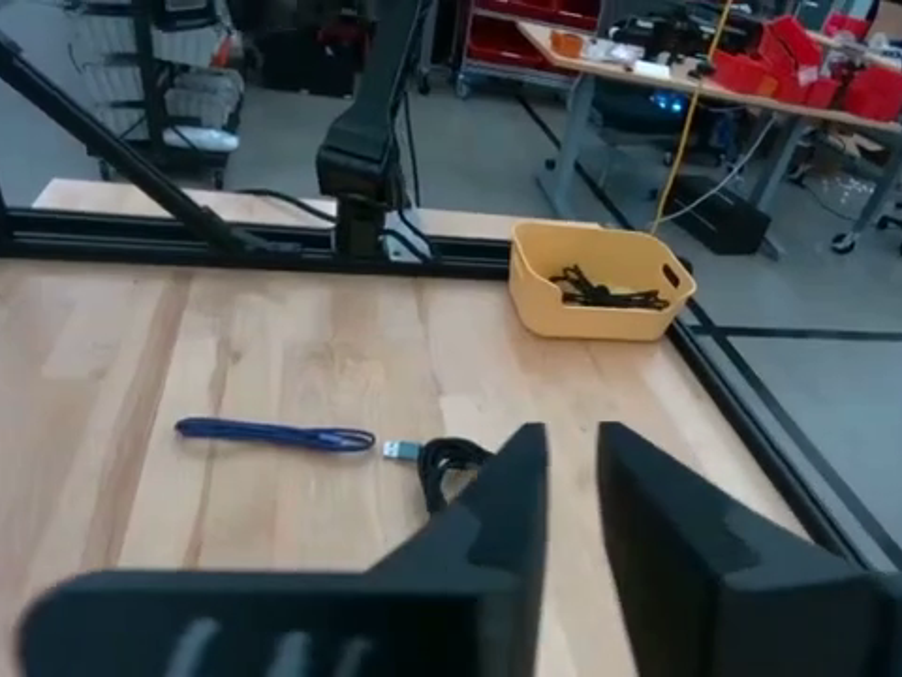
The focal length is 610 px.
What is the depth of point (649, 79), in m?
2.42
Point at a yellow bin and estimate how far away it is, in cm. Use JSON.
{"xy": [626, 260], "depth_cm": 76.3}
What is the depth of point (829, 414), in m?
2.11
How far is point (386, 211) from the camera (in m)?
0.68
